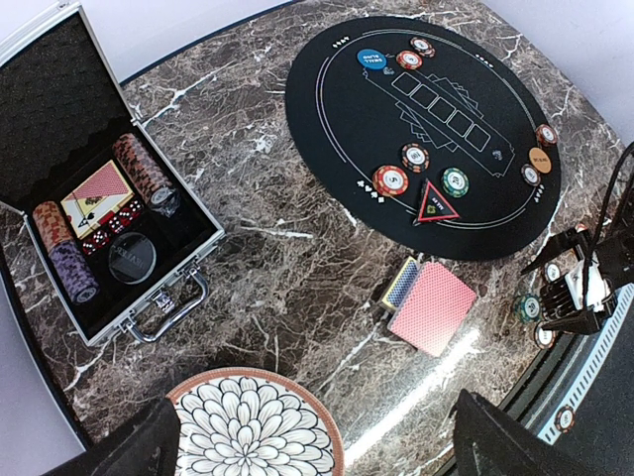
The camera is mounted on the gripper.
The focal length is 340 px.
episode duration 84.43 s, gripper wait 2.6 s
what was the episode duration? 84.43 s
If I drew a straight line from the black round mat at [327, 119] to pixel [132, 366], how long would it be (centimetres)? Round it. About 40 cm, straight-line.
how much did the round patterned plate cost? Can't tell the plate's price from a photo.
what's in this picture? A marbled brown surface with a poker set in a metal-edged case, a black mat with chips on it, playing cards, a floral-patterned plate and parts of a black gripper.
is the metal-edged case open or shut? open
